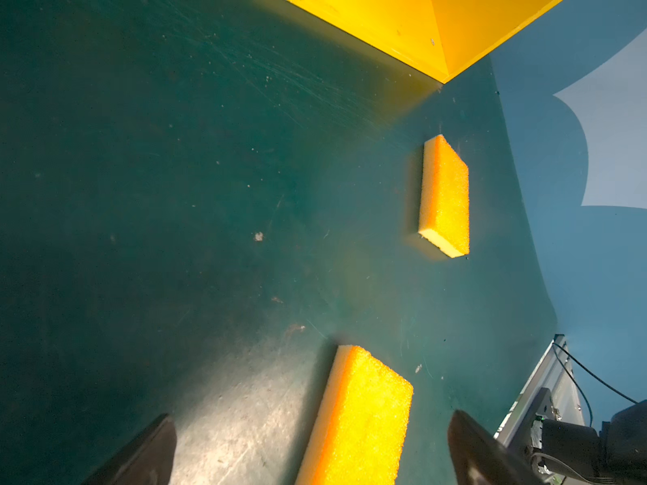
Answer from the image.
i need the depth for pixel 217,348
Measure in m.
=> about 0.140 metres
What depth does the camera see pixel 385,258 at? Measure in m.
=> about 0.248 metres
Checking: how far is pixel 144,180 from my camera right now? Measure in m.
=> about 0.134 metres
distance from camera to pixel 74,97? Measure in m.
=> about 0.123 metres
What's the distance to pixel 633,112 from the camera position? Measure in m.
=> about 0.494 metres
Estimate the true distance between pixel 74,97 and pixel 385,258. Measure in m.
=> about 0.223 metres
